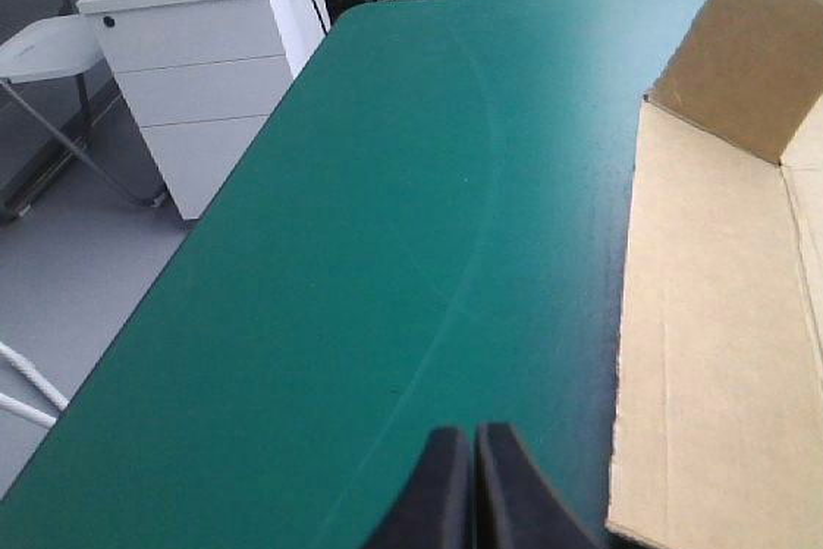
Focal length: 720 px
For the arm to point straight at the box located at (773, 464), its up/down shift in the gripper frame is 10 cm down.
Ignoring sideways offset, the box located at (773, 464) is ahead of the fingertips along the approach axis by 15 cm.
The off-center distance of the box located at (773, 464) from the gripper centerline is 13 cm to the right.
